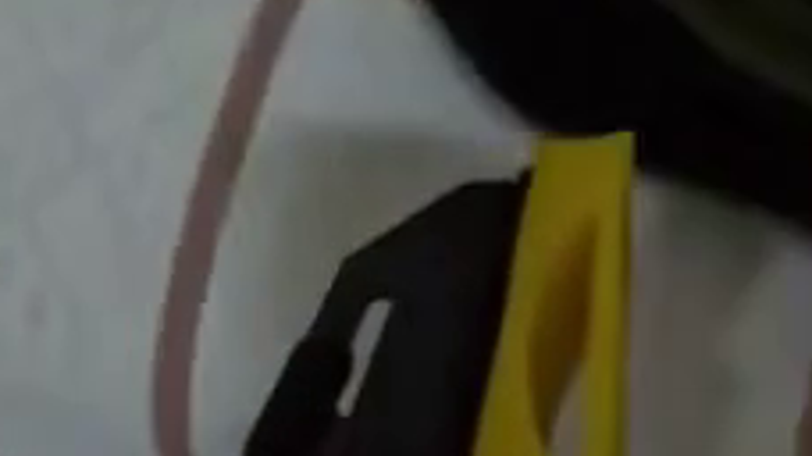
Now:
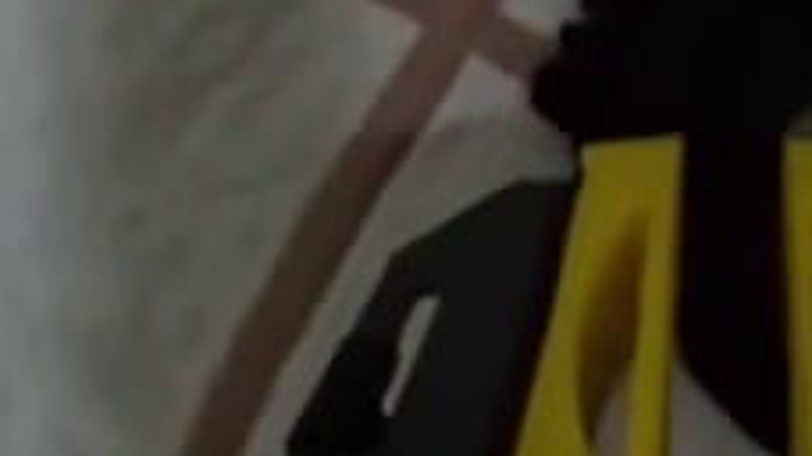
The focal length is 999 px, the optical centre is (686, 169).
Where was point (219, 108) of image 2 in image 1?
[147, 57]
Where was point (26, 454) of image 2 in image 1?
[57, 350]
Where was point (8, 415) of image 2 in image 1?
[41, 322]
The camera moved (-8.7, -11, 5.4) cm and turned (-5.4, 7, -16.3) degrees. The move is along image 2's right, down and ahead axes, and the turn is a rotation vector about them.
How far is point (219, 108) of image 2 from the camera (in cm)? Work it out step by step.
Same point in image 1: (147, 57)
Lens distortion: too large to triangulate
Depth by eye: about 23.6 cm
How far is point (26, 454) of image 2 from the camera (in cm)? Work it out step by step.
Same point in image 1: (57, 350)
Lens distortion: too large to triangulate
Depth by eye: about 22.7 cm
